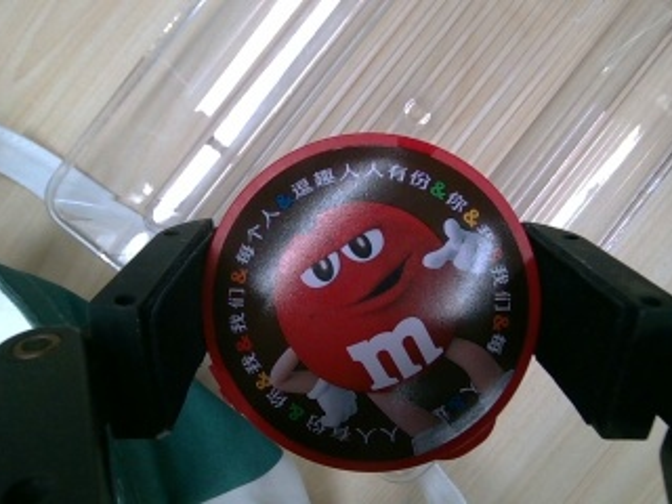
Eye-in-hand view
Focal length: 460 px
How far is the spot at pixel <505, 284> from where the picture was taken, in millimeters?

88 millimeters

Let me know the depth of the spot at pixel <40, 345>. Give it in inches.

2.7 inches

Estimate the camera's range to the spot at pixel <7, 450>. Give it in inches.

2.0 inches

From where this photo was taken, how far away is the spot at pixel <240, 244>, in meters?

0.090 meters

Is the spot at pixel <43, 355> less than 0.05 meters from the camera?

nope

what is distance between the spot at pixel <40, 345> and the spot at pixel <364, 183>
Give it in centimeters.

6.1 centimeters

